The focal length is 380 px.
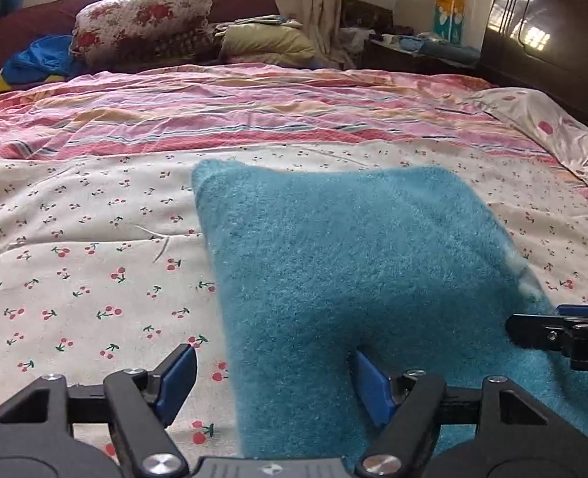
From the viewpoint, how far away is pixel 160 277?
26.9cm

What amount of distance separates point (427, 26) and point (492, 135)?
136.0 centimetres

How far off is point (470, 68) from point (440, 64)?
0.13m

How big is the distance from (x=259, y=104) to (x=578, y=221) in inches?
22.25

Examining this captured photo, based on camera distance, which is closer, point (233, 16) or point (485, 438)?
point (485, 438)

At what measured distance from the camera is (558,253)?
0.35m

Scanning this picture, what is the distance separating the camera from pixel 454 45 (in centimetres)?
129.8

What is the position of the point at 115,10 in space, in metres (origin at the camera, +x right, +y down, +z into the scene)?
(-0.682, -0.922, 1.157)

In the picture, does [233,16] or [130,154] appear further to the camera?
[233,16]

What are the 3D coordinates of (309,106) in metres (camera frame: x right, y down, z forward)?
(0.029, -0.238, 0.644)

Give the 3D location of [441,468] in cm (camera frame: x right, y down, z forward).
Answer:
(2.7, 4.0, 5.5)

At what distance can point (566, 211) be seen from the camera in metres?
0.49

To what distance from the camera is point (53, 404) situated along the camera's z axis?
2.73 inches

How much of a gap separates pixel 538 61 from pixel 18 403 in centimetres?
145.7

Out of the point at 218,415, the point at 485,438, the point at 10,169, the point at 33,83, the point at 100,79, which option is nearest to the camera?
the point at 485,438

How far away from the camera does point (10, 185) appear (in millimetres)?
348

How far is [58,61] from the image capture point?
1.25 metres

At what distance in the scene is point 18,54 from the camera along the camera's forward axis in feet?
4.06

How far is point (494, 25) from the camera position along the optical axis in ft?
3.77

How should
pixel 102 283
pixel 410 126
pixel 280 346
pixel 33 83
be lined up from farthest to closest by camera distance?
pixel 33 83
pixel 410 126
pixel 102 283
pixel 280 346

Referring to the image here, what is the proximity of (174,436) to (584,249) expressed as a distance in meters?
0.49

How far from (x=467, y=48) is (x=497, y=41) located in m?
0.17

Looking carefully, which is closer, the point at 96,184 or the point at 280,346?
the point at 280,346
